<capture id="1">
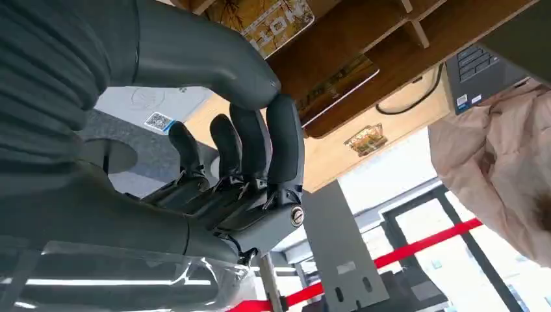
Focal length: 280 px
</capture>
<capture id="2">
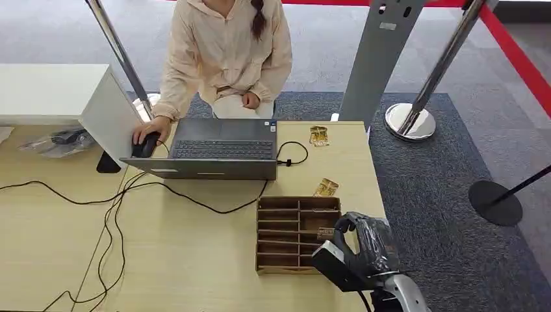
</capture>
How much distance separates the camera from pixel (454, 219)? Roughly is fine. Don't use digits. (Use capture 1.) two hundred ninety centimetres
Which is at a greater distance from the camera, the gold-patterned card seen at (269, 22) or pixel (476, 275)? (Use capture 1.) pixel (476, 275)
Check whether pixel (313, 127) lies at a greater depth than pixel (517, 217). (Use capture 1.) no
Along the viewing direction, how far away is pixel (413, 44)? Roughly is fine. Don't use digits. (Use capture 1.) nineteen centimetres
